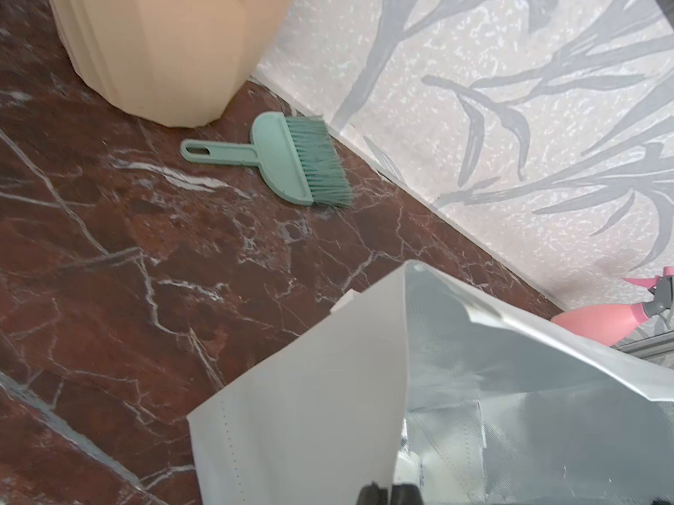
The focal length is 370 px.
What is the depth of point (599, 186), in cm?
57.9
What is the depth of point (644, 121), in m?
0.493
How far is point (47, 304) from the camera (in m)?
0.277
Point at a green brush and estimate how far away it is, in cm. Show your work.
Location: (290, 150)
Endpoints: (181, 145), (341, 164)
Span in the image = √((341 − 181)² + (164 − 145)²) = 161 px
Physical span ≈ 18.8 cm
Depth = focal length × physical span / span in the image = 370 × 18.8 / 161 = 43.2 cm
